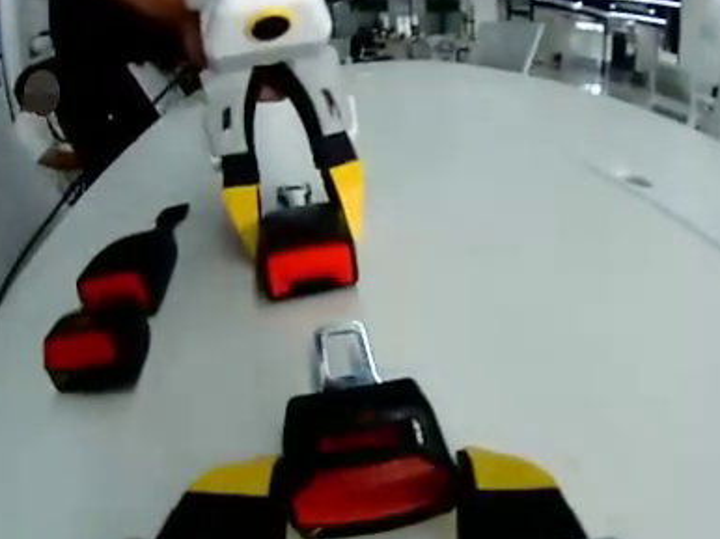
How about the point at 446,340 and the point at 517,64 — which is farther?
the point at 517,64

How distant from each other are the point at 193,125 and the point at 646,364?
78.4 centimetres

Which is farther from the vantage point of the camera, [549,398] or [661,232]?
[661,232]

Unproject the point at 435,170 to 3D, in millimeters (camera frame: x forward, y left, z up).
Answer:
(360, -71, 93)

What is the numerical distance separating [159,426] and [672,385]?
23.1 centimetres

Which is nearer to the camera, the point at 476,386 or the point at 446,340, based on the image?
the point at 476,386

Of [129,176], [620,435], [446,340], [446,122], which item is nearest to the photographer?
[620,435]

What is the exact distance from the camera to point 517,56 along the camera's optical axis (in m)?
1.252

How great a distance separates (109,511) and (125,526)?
0.036ft

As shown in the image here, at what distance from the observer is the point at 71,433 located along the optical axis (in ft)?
0.437

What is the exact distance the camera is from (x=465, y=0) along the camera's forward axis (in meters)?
5.064

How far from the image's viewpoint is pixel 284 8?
0.584ft

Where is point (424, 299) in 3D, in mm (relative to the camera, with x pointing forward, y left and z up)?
(202, -33, -15)

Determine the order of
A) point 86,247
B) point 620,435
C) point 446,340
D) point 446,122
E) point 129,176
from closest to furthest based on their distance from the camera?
point 620,435
point 446,340
point 86,247
point 129,176
point 446,122

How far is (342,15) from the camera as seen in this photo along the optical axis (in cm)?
551.7

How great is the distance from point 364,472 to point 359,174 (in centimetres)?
18.2

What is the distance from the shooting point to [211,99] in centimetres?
21.8

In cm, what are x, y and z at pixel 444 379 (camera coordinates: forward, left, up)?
(15.7, -3.5, -4.6)

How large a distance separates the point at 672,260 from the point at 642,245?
2.7cm

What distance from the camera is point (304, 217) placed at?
224mm

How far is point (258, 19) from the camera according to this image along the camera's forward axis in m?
0.179

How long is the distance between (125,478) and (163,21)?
28.6 centimetres

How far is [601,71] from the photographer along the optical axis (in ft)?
15.156
